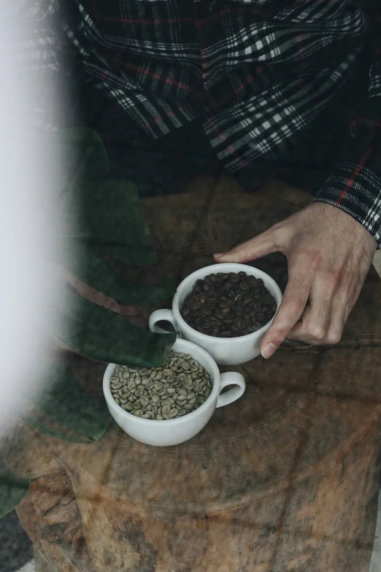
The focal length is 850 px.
depth of the cup with dark roasted coffee bean near column 224, row 311: 799 mm
lens-to-white ceramic cup near column 183, row 423 distance: 704 mm
deeper of the point at column 89, row 58 and the point at column 347, row 435: the point at column 89, row 58
depth at the cup with green coffee bean near column 169, row 395: 734 mm
lens-to-point at column 20, row 256 distance: 606 mm
the point at column 195, row 281 depth (from camera): 836 mm
